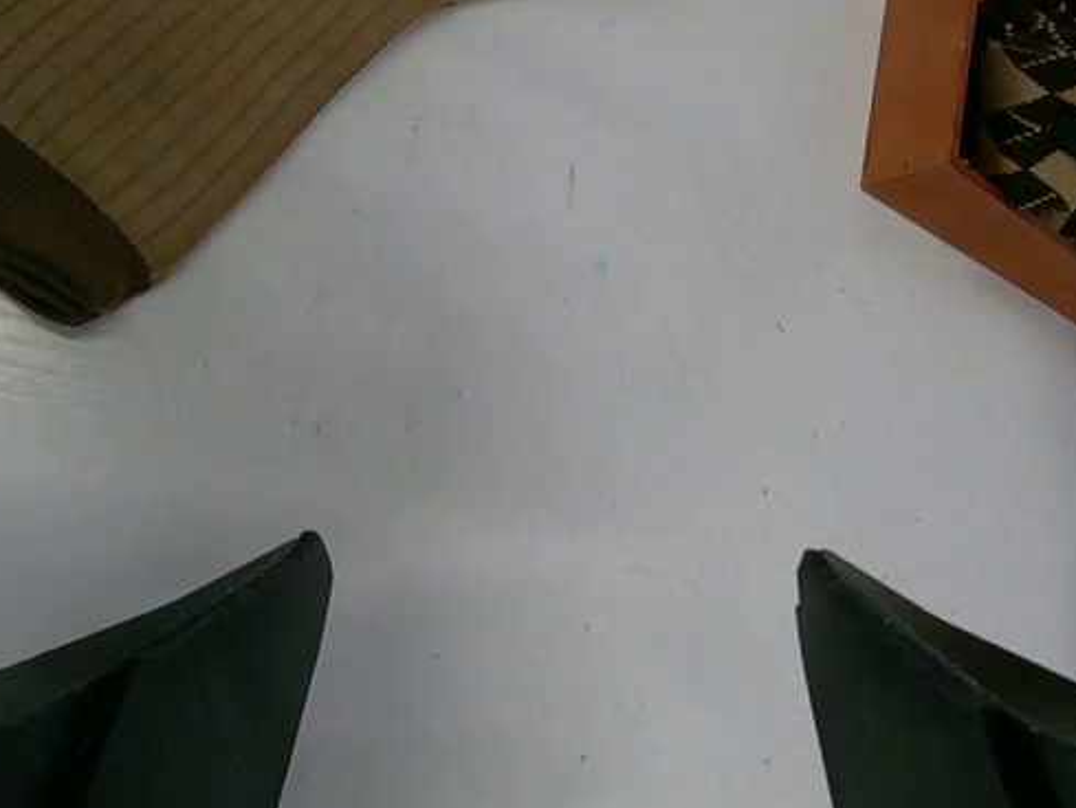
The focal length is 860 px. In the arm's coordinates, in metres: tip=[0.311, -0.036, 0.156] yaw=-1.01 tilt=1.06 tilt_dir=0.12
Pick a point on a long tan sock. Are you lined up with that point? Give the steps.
Long tan sock: pixel (102, 91)
Spot straight below the gripper: (291, 526)
Offset right in the image ≈ -0.058 m
Offset up in the image ≈ 0.115 m
Image right, in the arm's axes = (cos(yaw), sin(yaw)) = (cos(-1.01), sin(-1.01)) = (0.532, -0.847)
Image up, in the arm's axes = (-sin(yaw), cos(yaw)) = (0.847, 0.532)
Move = offset right × image right + offset up × image up = -0.058 × (0.532, -0.847) + 0.115 × (0.847, 0.532) = (0.067, 0.110) m
New position = tip + move = (0.311, -0.036) + (0.067, 0.110) = (0.378, 0.074) m
Distance to move = √(0.067² + 0.110²) = 0.129 m
Lined up (within 0.02 m)? 0.129 ≥ 0.02, so no
